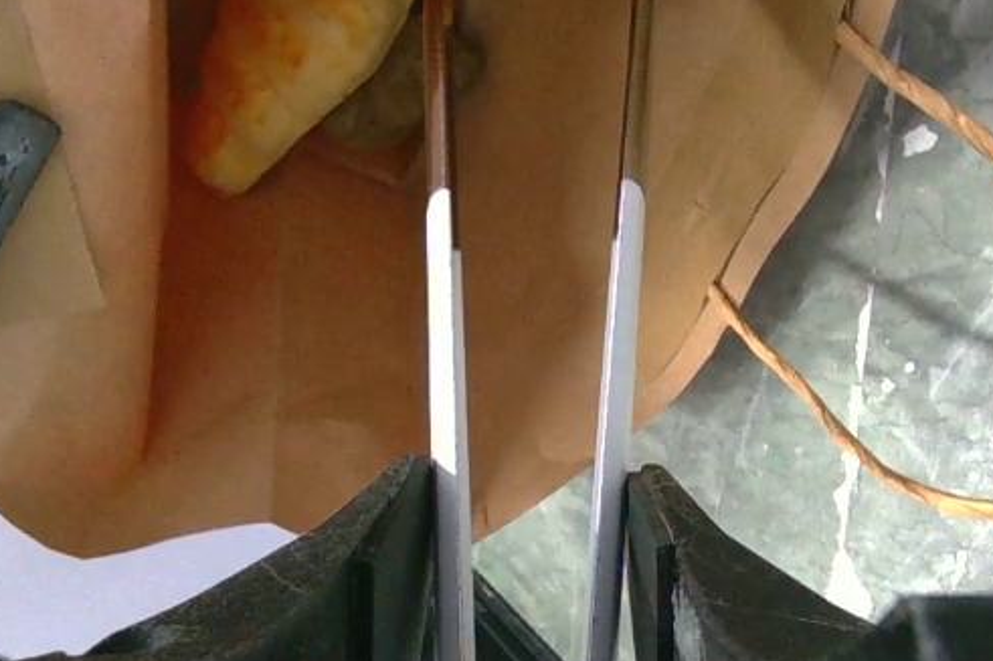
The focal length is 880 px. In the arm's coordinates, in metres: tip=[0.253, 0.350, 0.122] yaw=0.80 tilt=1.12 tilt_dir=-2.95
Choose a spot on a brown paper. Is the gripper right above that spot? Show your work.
Brown paper: at (197, 409)
Going straight down, the gripper lands at: (960, 378)
Error right in the image ≈ -0.159 m
Error up in the image ≈ -0.032 m
Image right, in the arm's axes = (cos(yaw), sin(yaw)) = (cos(0.80), sin(0.80)) = (0.697, 0.717)
Image up, in the arm's axes = (-sin(yaw), cos(yaw)) = (-0.717, 0.697)
Move = error right · image right + error up · image up = -0.159 · (0.697, 0.717) + (-0.032) · (-0.717, 0.697) = (-0.088, -0.136) m
Target = tip + move = (0.253, 0.350) + (-0.088, -0.136) = (0.165, 0.214) m
Distance to move = √((-0.088)² + (-0.136)²) = 0.162 m
Lined up (within 0.02 m)? 0.162 ≥ 0.02, so no
